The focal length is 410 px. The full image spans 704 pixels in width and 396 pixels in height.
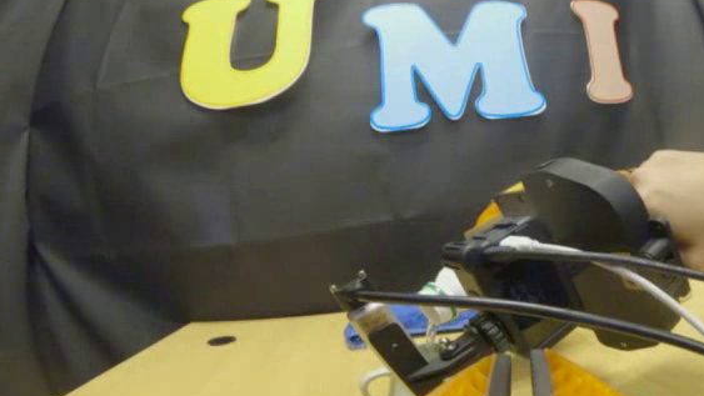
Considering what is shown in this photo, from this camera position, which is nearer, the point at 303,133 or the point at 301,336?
the point at 301,336

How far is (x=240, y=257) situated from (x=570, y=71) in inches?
33.96

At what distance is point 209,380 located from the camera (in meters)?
0.499

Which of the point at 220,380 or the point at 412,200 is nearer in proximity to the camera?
the point at 220,380

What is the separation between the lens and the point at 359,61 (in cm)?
81.1

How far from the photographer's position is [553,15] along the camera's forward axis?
78.3cm

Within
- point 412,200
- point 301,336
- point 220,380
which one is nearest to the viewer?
point 220,380

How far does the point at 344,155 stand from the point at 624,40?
784 mm

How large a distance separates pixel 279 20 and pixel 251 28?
6.8 cm

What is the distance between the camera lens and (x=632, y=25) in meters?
0.780

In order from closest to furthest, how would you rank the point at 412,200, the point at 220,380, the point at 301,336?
the point at 220,380 < the point at 301,336 < the point at 412,200

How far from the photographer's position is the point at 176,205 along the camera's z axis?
82.2 cm

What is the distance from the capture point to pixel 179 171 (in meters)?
0.824

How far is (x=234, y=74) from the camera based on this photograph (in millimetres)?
829

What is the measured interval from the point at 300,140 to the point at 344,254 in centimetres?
26.8

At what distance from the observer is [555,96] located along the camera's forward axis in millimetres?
765

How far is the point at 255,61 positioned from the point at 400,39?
326 millimetres

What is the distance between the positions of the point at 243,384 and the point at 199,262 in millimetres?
399

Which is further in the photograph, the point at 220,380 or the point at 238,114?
the point at 238,114

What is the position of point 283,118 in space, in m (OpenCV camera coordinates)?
(-0.151, -0.181, 0.812)

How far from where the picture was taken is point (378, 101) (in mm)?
796

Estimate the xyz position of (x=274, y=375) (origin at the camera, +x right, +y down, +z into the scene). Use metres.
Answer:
(-0.129, 0.268, 0.500)

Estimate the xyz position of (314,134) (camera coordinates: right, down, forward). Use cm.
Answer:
(-8.1, -14.2, 80.4)
